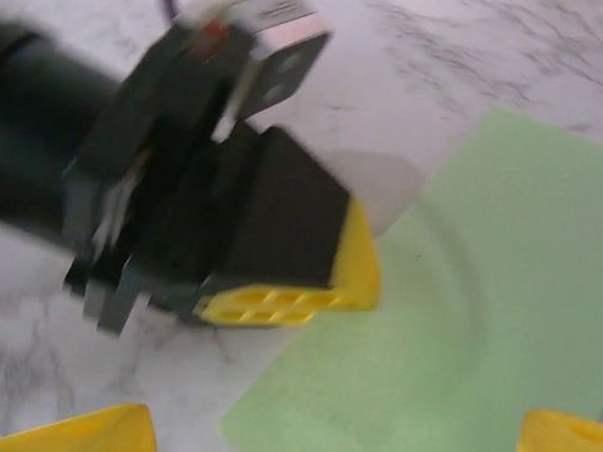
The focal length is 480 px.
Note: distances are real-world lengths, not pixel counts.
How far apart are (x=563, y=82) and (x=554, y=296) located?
4.87 inches

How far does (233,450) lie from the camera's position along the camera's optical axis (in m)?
0.176

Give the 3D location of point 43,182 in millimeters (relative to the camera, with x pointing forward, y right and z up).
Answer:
(128, -66, 11)

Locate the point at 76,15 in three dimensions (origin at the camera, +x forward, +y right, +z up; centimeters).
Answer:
(39.0, -17.4, 16.3)

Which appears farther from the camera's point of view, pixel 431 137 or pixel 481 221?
pixel 431 137

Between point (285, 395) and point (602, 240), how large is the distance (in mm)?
143

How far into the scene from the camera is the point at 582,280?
0.180m

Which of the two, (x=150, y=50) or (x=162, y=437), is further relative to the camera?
(x=162, y=437)

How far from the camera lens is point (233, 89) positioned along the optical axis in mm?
133

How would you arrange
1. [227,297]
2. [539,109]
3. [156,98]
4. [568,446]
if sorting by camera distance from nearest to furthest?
[568,446] < [156,98] < [227,297] < [539,109]

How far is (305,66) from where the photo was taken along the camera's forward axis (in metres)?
0.199

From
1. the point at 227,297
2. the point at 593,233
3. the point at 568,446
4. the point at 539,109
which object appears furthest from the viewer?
the point at 539,109

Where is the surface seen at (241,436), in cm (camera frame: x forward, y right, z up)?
(17.8, -2.2, -7.9)

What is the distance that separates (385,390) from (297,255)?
7.0 cm

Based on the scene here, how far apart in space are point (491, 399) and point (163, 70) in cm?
14.9

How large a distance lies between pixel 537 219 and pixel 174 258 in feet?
0.498

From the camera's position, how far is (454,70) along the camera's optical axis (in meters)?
0.262

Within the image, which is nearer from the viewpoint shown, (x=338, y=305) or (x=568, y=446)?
(x=568, y=446)

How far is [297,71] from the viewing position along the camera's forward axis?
0.200 m

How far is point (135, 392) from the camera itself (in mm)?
198

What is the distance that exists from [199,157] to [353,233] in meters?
0.053

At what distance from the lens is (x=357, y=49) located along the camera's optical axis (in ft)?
0.953

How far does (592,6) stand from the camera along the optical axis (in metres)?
0.266
